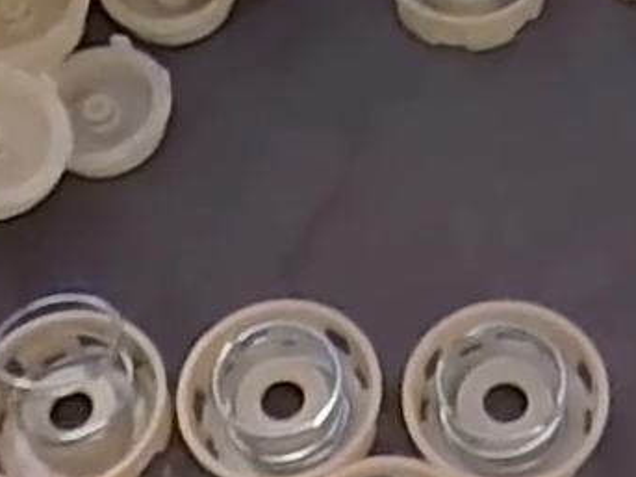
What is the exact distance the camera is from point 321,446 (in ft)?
1.316

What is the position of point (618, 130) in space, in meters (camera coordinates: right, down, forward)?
(0.113, -0.041, 0.468)

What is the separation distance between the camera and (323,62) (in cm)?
49.5

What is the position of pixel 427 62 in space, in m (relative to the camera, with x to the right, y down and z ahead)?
(0.043, -0.068, 0.488)

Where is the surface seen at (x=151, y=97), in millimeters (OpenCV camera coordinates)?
(-61, -52, 476)

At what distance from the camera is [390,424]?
401mm

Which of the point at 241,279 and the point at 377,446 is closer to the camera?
the point at 377,446

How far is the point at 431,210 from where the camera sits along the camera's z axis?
0.458m

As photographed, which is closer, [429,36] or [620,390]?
[620,390]

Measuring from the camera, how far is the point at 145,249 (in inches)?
18.07

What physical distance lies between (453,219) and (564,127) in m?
0.058

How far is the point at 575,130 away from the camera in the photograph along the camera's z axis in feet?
1.537

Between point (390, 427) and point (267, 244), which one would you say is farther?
point (267, 244)

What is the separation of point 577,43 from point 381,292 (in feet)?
0.425

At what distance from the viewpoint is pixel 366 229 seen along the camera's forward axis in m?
0.458

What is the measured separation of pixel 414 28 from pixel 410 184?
67 millimetres

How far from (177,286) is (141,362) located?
3.9 centimetres

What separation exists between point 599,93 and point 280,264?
139 mm

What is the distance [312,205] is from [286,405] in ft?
0.289

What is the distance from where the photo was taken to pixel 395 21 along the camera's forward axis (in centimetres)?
50.0

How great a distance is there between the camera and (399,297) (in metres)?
0.442
